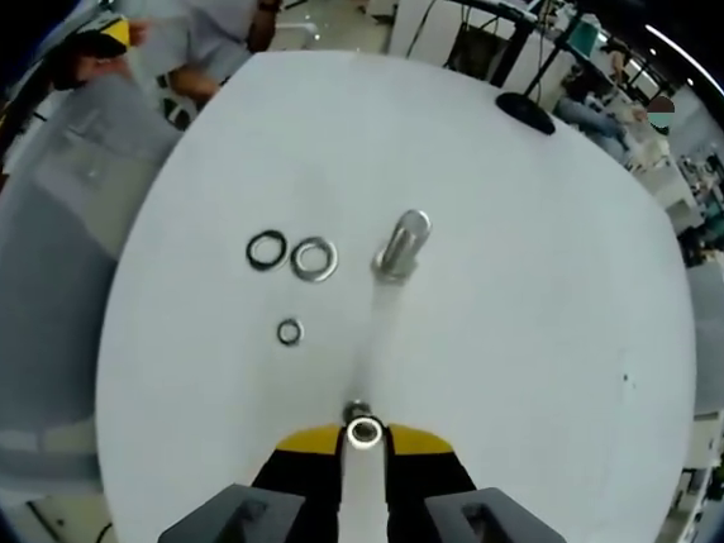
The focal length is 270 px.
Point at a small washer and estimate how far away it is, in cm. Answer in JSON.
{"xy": [312, 275], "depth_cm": 19.4}
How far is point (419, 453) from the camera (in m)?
0.08
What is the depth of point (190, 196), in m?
0.21
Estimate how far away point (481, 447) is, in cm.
17.3
